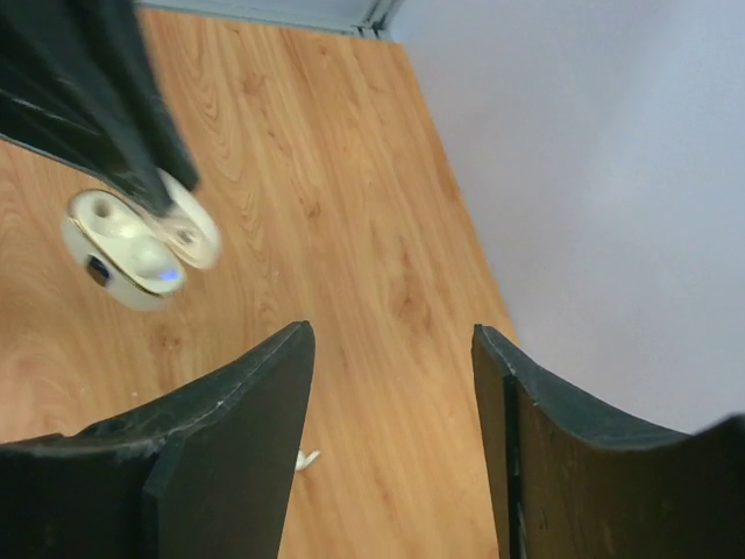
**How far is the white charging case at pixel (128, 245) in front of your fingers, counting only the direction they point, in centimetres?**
5.5 cm

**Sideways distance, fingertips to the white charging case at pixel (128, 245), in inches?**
4.3 in left

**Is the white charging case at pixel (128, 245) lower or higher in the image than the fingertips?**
higher

